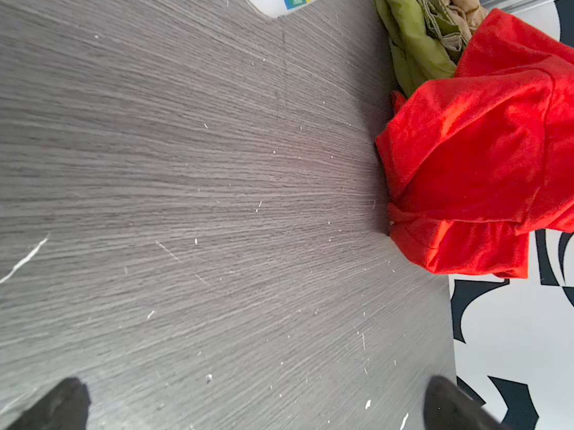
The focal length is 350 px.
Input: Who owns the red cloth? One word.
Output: Unknown
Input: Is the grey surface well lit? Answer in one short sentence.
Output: Yes, the grey surface is well lit.
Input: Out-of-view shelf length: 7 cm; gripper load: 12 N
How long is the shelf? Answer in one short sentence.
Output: The shelf is 7 cm long.
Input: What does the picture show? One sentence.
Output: A grey wood-grain surface with white scratches and specks, with red and olive-green fabric beside it and a black-and-white pattern at the right edge.
Input: The red cloth at [494, 157]: how far in front of the fingers, along the direction the hand points? Round it.
Output: 10 in more.
Input: What lateral offset separates the red cloth at [494, 157] from the gripper's fingertips? Round it.
Output: Probably 9 in right.
